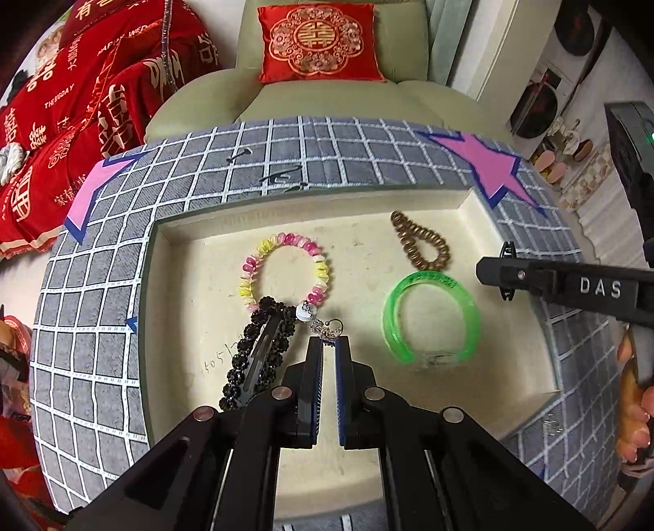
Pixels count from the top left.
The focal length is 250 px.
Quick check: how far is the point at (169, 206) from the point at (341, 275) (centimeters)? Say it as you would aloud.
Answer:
Eighteen centimetres
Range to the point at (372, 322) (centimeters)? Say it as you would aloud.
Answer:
Seventeen centimetres
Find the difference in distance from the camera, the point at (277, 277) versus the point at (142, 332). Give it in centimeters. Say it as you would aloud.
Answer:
Six centimetres
